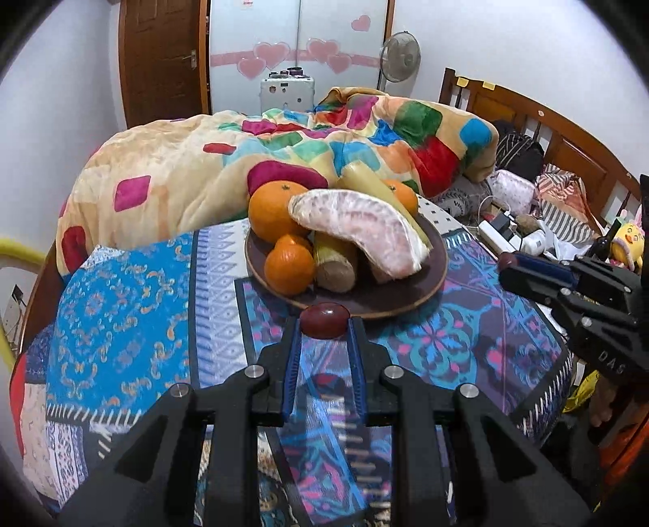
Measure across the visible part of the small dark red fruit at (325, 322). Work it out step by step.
Physical size ≈ 1.9 cm
Opposite edges: (325, 302), (325, 339)
Size in pixels = 339 - 302 = 37 px
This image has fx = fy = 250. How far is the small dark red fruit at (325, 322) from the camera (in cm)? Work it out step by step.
Distance = focal length · physical size / size in pixels = 250 · 1.9 / 37 = 12.8 cm
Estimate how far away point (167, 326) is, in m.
0.175
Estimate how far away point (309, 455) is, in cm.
11.5
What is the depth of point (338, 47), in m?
1.461
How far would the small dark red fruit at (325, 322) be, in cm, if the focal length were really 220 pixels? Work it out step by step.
Distance = focal length · physical size / size in pixels = 220 · 1.9 / 37 = 11.3 cm
